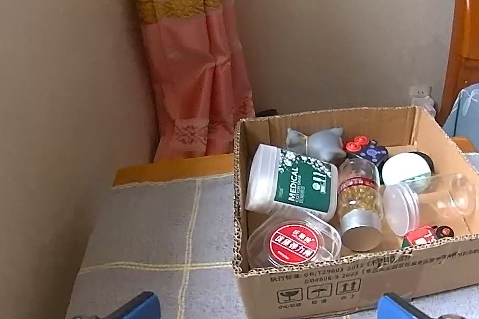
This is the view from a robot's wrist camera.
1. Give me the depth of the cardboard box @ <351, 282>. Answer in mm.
The depth is 280 mm.
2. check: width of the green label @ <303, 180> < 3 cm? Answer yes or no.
no
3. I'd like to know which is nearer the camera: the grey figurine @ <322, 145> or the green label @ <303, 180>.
The green label.
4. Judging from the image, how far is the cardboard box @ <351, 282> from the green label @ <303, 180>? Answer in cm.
It's about 11.3 cm.
